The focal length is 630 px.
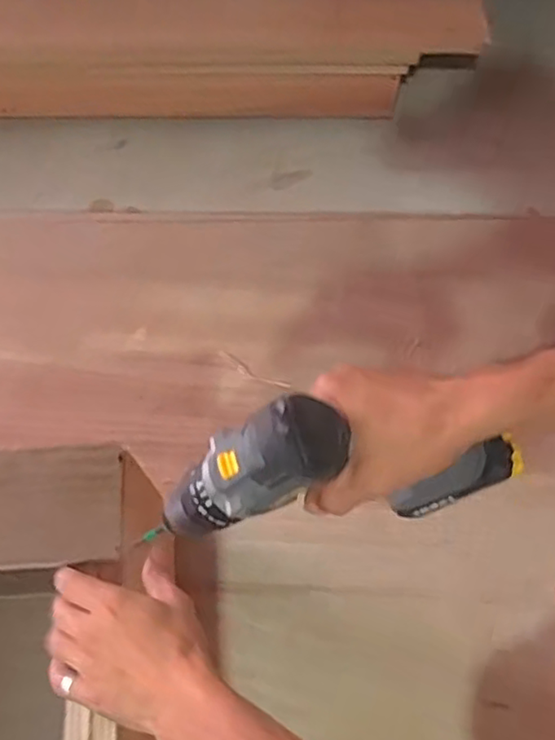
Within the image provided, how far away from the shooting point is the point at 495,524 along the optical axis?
2.791 feet

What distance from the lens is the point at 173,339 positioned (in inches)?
38.78

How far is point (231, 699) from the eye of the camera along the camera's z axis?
387 millimetres

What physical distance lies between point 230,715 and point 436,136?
1257mm

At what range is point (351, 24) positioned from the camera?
112.0 centimetres

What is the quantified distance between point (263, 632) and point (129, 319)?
0.518 meters

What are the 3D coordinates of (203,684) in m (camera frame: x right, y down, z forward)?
(-0.048, 0.203, 0.404)

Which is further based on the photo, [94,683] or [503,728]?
[503,728]

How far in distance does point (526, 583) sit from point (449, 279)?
0.479m

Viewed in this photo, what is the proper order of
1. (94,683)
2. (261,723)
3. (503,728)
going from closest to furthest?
(261,723) → (94,683) → (503,728)

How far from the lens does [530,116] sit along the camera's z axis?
1.362m

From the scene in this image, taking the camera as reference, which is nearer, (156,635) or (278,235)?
(156,635)

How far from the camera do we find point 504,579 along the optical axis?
0.838 metres

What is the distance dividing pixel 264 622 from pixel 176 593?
15.25 inches

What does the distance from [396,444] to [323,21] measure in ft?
3.188

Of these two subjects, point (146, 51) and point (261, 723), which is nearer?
point (261, 723)

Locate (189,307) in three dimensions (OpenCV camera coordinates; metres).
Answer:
(-0.142, -0.101, 1.006)

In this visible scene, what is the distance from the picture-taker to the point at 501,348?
0.989 metres

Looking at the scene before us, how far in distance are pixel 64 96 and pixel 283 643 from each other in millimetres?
1128

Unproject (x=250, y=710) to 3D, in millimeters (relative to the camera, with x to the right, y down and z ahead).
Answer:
(-16, 206, 380)

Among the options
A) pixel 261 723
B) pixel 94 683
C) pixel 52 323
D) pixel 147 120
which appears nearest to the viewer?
pixel 261 723

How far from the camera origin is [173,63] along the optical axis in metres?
1.215

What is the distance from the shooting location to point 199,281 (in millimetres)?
1033
